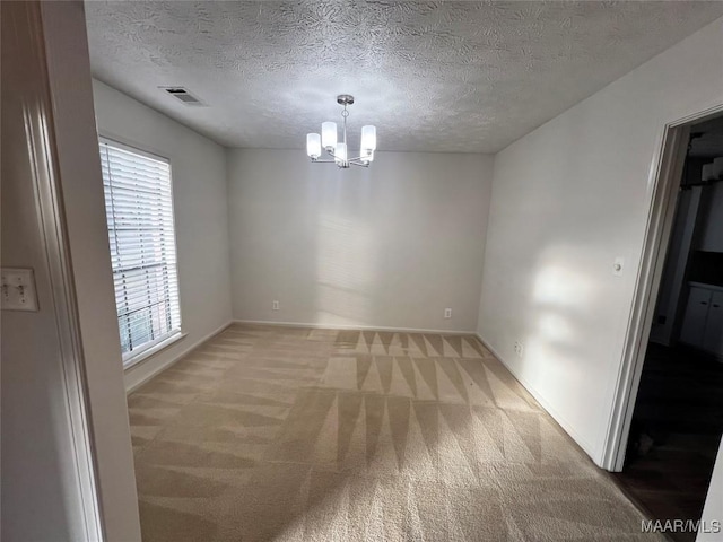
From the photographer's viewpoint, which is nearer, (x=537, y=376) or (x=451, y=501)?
(x=451, y=501)

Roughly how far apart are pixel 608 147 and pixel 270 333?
393 cm

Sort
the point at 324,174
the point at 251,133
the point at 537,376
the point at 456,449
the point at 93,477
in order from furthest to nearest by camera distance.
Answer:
1. the point at 324,174
2. the point at 251,133
3. the point at 537,376
4. the point at 456,449
5. the point at 93,477

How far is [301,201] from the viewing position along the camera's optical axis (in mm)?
3803

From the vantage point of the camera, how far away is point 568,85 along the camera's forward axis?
1873mm

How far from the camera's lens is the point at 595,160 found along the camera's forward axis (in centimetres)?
193

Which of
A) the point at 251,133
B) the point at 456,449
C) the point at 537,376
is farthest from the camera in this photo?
the point at 251,133

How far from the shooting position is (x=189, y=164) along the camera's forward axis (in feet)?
10.0

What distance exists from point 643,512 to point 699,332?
333 centimetres

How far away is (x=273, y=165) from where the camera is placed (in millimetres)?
3750

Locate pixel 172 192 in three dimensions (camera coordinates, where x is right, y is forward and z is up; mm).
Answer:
(-1949, 2820, 809)

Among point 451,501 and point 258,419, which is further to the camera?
point 258,419

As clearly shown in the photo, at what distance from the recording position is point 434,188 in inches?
146

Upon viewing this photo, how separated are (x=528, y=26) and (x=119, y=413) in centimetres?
242

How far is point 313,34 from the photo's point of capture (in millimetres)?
1451

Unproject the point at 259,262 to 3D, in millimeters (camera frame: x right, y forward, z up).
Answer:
(-1486, 3980, 123)

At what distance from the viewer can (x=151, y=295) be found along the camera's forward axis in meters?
2.65

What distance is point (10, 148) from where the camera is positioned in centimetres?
73

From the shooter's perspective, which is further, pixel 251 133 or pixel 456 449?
pixel 251 133

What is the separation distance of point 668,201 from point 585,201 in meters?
0.51

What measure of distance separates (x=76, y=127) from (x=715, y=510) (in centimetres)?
255

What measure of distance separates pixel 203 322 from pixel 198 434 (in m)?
1.78

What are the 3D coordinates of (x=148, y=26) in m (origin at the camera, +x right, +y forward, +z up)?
(-1.11, 1.42, 1.27)
